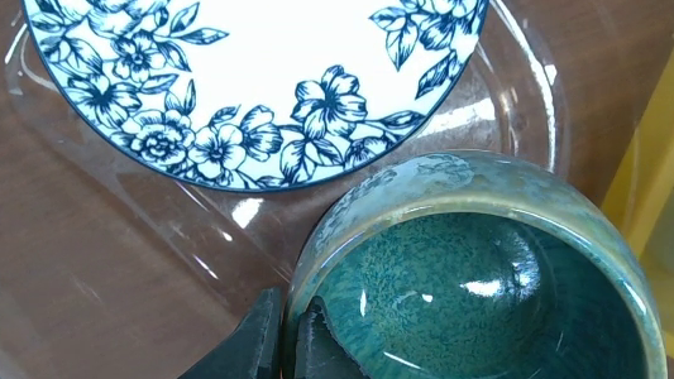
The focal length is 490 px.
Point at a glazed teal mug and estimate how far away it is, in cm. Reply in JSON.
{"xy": [482, 292], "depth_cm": 16.7}
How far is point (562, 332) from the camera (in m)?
0.152
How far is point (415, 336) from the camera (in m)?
0.173
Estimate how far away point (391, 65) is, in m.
0.236
